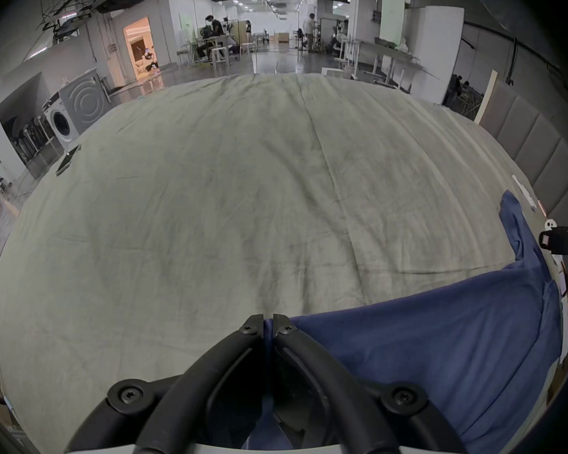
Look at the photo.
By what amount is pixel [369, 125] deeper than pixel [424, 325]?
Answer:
Approximately 20.7 centimeters.
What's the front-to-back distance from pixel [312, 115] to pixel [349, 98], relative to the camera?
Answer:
The gap is 9.3 centimeters.
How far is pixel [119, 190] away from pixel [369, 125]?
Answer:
Estimated: 45.1 centimeters.
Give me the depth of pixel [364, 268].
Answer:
The depth is 16.0 centimeters.
